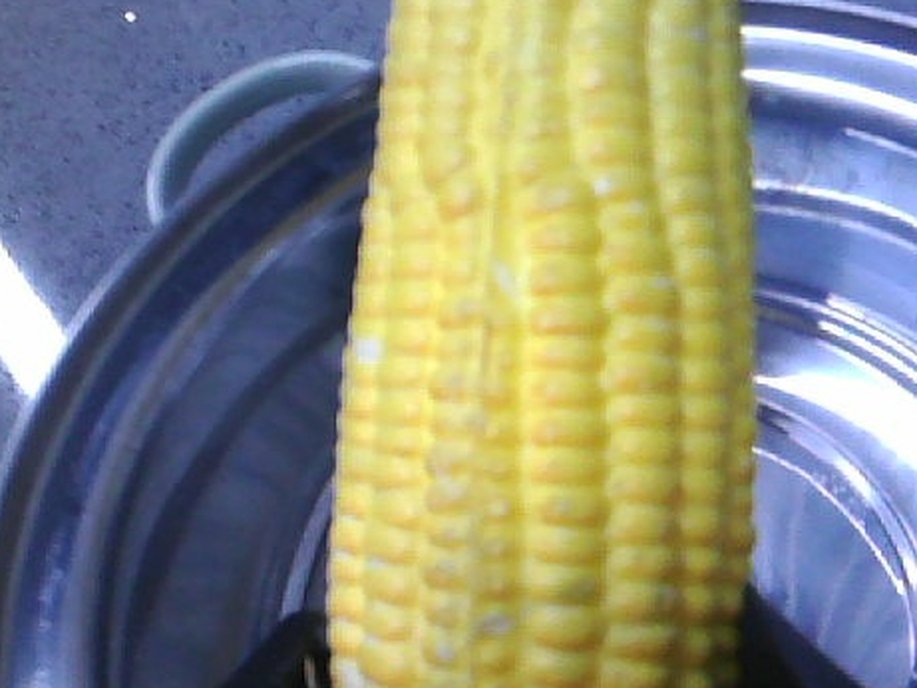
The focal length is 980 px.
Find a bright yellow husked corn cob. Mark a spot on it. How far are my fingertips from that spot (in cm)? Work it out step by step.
Where the fingertips would meet: at (533, 681), depth ≈ 11.7 cm
Bright yellow husked corn cob: at (544, 533), depth ≈ 9.4 cm
Forward = object depth − fingertip depth = 9.4 − 11.7 = -2.3 cm
Right of the fingertips ≈ 0.0 cm
Down from the fingertips ≈ -2.0 cm
Total distance = √(forward² + right² + down²) = √((-2.3)² + 0.0² + (-2.0)²) = 3.0 cm
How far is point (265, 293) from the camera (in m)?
0.218
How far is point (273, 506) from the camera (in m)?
0.226
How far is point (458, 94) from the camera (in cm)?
10.3
